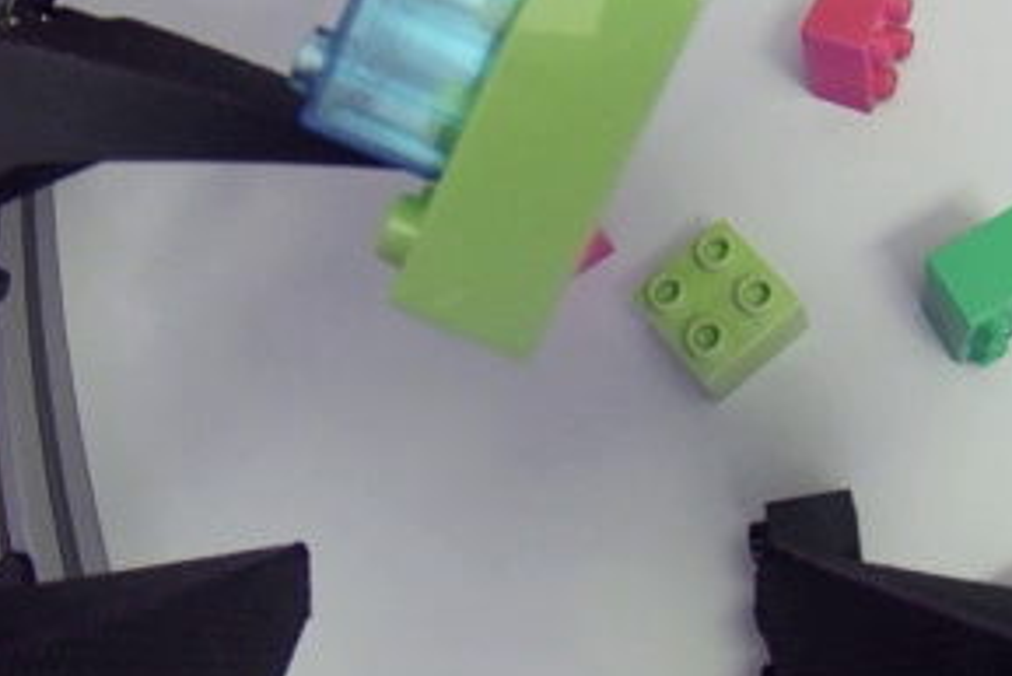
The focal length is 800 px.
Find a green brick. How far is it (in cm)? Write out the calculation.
Position in the image: (726, 313)
Opposite edges: (676, 257), (766, 360)
Apparent size = sqrt((766 - 676)^2 + (360 - 257)^2) = 137 px
Actual size ≈ 3.4 cm
Depth = focal length * actual size / apparent size = 800 * 3.4 / 137 = 19.9 cm
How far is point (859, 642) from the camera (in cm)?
8.6
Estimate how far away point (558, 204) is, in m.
0.091
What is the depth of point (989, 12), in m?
0.201
